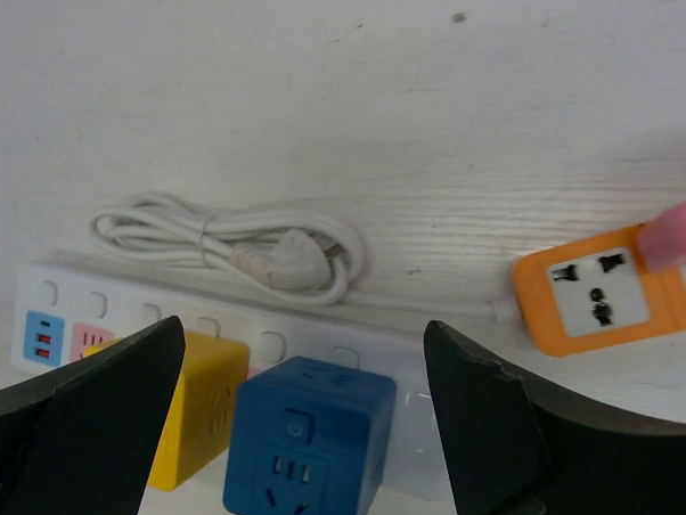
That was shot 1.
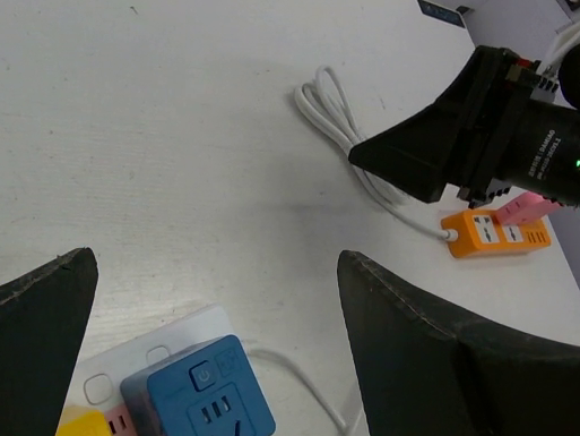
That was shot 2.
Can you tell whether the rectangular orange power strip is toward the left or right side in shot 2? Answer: right
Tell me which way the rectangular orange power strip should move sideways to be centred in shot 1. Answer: left
